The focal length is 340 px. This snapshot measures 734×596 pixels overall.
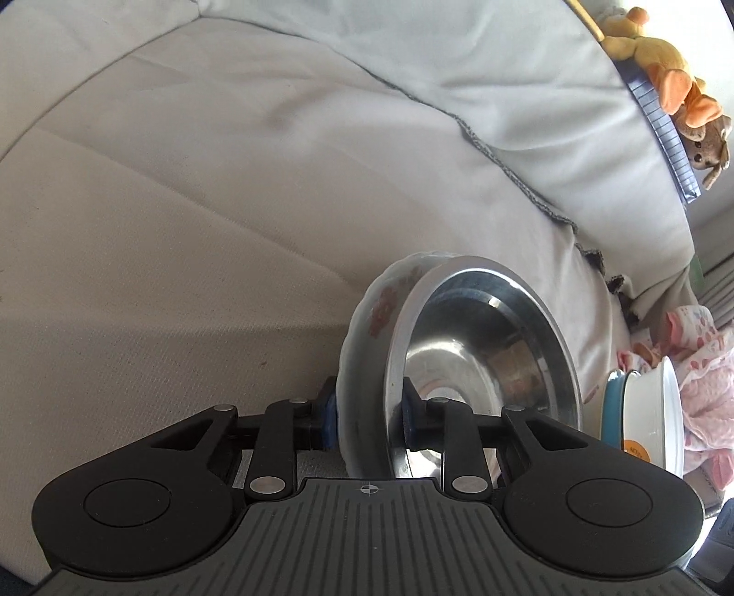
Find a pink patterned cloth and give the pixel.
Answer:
(702, 362)

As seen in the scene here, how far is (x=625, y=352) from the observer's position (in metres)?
0.483

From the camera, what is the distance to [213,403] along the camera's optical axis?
0.450 feet

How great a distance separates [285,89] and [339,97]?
0.052 metres

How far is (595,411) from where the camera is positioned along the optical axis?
0.225 metres

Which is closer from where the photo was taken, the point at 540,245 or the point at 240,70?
the point at 240,70

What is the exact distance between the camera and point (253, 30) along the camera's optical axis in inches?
11.22

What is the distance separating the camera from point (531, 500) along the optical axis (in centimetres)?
5.3

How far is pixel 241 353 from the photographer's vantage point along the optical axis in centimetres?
15.2

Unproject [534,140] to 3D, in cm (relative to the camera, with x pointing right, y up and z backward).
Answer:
(25.9, 25.2, -44.5)

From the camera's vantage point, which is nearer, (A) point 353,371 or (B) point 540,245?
(A) point 353,371

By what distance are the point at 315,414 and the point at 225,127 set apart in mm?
203

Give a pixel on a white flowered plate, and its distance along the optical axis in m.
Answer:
(367,330), 0.129 m

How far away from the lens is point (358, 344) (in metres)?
0.128

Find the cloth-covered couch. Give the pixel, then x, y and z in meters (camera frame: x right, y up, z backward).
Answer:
[193, 239], at (-0.090, 0.033, -0.160)

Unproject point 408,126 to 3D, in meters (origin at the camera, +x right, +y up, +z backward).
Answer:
(0.044, 0.188, -0.333)

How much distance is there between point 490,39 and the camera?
1.108 feet

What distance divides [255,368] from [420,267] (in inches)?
3.51

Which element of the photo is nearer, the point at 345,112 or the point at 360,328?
the point at 360,328

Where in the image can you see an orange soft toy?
[661,64]

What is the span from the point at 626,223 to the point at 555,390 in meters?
0.580
